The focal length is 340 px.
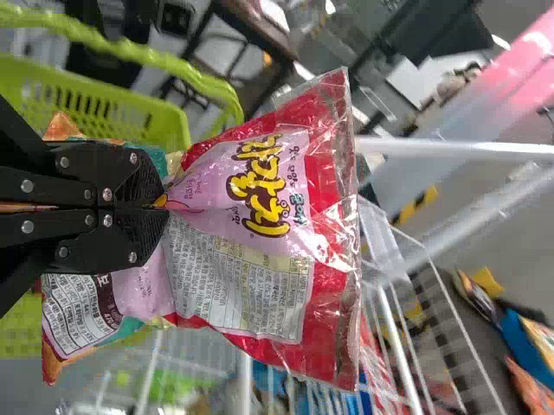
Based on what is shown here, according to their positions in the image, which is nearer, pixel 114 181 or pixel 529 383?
pixel 114 181

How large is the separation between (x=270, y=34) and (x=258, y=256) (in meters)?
1.136

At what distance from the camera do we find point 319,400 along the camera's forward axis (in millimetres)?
404

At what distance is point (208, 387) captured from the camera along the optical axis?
761mm

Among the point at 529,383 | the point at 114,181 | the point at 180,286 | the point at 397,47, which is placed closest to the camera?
the point at 114,181

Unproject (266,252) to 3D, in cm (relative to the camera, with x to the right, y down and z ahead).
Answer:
(-0.7, 2.2, 15.8)

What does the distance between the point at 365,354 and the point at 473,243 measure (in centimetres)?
133.4

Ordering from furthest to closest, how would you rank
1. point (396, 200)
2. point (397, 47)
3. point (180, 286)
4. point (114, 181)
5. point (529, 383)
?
point (396, 200) → point (397, 47) → point (529, 383) → point (180, 286) → point (114, 181)

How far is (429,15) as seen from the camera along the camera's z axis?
58.61 inches

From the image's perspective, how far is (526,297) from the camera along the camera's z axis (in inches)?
57.25

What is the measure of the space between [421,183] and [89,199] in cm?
210.3

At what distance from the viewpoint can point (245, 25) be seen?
107.5 cm

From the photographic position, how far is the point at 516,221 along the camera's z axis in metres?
1.431

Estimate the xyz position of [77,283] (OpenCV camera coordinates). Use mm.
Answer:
(-102, 39, 170)

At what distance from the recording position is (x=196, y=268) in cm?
16.9

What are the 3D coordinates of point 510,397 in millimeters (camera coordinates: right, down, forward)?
(647, 544, 955)

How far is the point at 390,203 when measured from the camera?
2.180 m

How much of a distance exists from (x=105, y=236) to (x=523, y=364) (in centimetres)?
143.4

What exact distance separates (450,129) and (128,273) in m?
2.061

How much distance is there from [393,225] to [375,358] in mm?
1725

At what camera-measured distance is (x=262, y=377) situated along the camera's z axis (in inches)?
17.35

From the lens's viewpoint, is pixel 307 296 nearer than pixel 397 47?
Yes

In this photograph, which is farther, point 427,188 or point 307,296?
point 427,188
